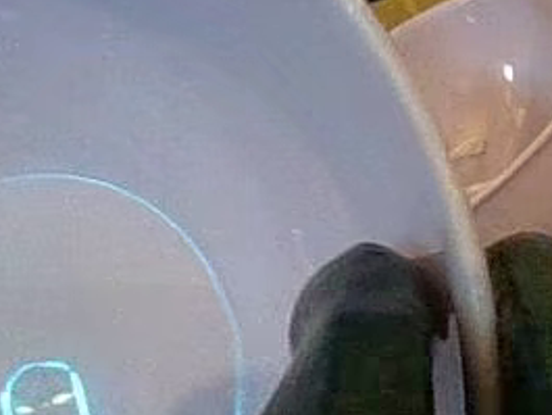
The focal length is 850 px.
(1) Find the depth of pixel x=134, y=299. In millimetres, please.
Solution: The camera is 135 mm from pixel x=134, y=299.
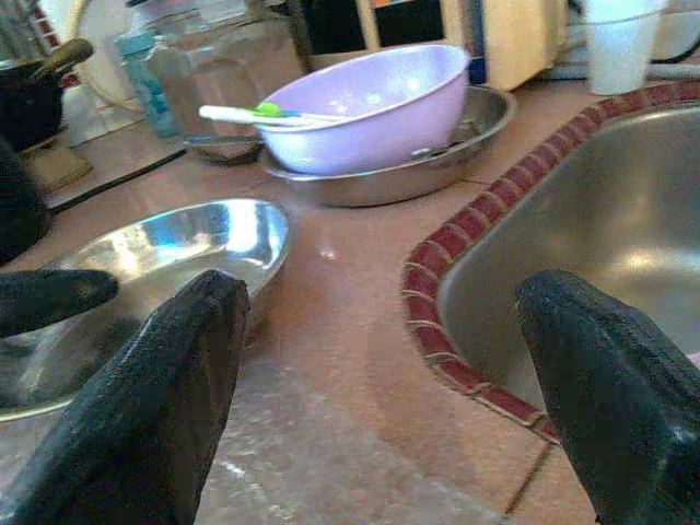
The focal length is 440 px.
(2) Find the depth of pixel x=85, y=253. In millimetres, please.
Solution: The camera is 236 mm from pixel x=85, y=253.
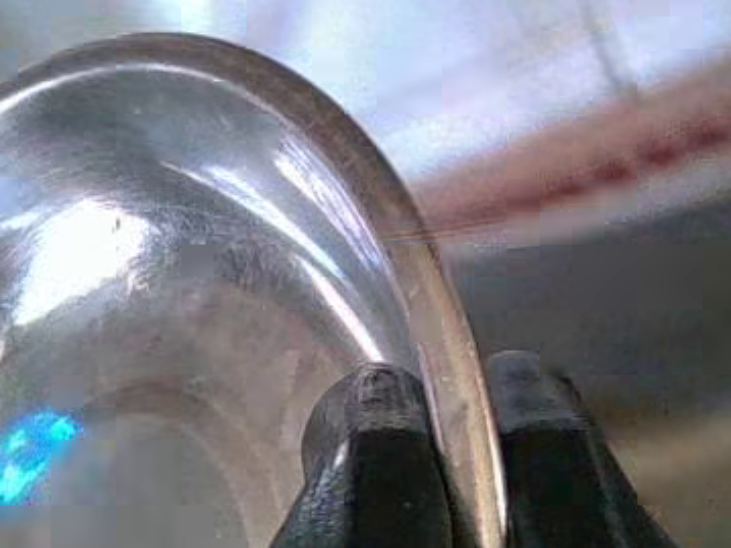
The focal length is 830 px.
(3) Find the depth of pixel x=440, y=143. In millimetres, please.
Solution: The camera is 433 mm from pixel x=440, y=143.
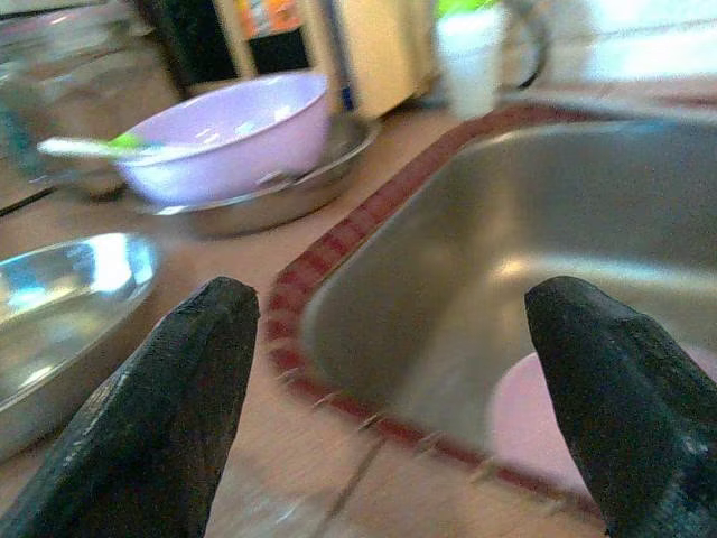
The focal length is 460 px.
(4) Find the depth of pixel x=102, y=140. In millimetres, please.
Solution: The camera is 372 mm from pixel x=102, y=140.
